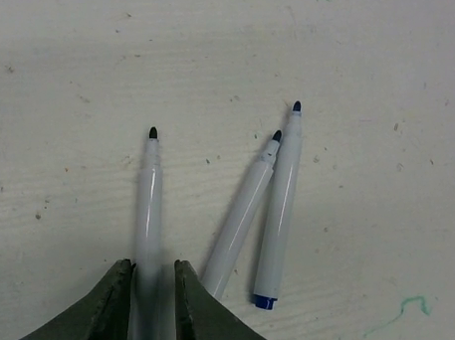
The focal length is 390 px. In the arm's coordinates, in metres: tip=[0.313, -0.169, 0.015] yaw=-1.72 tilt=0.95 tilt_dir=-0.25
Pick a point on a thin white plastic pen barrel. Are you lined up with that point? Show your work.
Thin white plastic pen barrel: pixel (146, 330)
Spot straight below the gripper: (157, 268)
Offset right in the image ≈ -0.004 m
Offset up in the image ≈ -0.024 m
Image right, in the arm's axes = (cos(yaw), sin(yaw)) = (cos(-1.72), sin(-1.72)) = (-0.149, -0.989)
Image up, in the arm's axes = (-sin(yaw), cos(yaw)) = (0.989, -0.149)
Move = offset right · image right + offset up · image up = -0.004 · (-0.149, -0.989) + (-0.024) · (0.989, -0.149) = (-0.023, 0.008) m
New position = tip + move = (0.313, -0.169) + (-0.023, 0.008) = (0.290, -0.161) m
Distance to move = √((-0.023)² + 0.008²) = 0.024 m
Lined up (within 0.02 m)? 0.024 ≥ 0.02, so no
